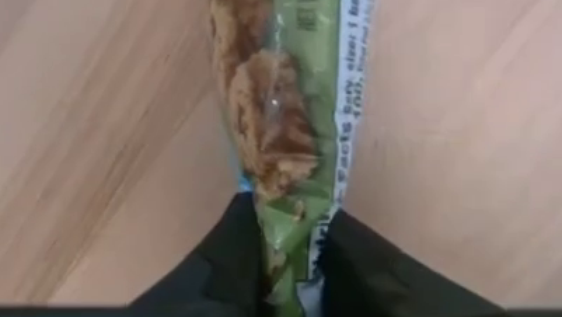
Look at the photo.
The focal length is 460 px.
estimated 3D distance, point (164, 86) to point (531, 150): 8.7 centimeters
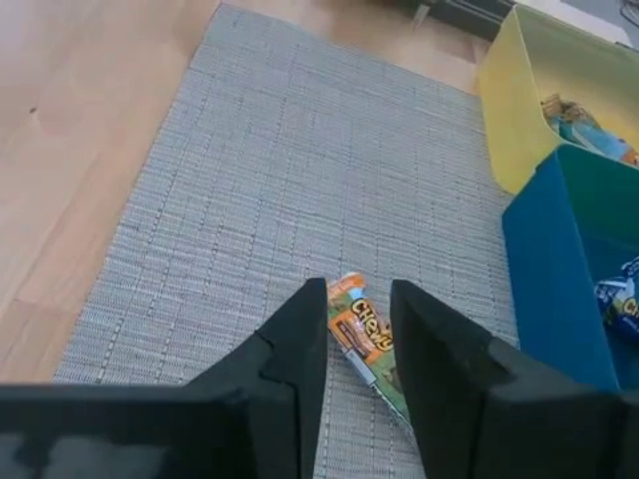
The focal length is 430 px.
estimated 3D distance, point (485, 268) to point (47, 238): 26.9 centimeters
